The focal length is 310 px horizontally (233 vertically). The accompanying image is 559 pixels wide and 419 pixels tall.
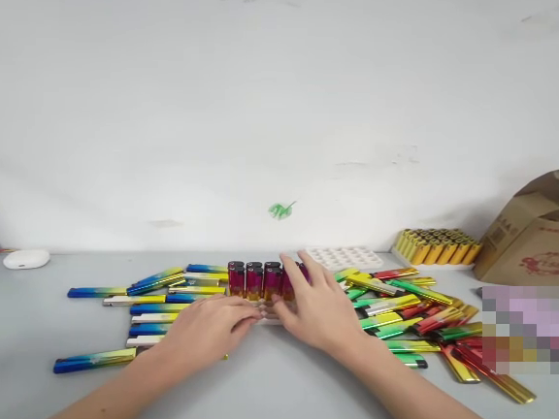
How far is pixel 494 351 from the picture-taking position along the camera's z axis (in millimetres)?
442

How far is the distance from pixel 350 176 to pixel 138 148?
1.044 feet

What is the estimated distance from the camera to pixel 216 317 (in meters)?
0.284

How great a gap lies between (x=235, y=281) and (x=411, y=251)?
31.1 cm

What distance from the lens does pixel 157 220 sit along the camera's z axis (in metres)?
0.499

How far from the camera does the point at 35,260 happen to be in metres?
0.451

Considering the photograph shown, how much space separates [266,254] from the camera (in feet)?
1.806

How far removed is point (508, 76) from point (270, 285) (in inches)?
19.37

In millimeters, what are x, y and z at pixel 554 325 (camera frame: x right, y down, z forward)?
(356, 202, 404)

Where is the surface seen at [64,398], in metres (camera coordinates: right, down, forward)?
(-0.220, 0.252, 0.254)

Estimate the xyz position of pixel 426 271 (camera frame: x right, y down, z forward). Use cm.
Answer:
(24.1, 13.8, 51.9)

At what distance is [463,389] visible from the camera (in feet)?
0.976

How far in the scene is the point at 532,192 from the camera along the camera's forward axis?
0.497 meters

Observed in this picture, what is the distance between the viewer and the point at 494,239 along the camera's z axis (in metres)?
0.516

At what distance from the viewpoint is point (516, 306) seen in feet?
1.440
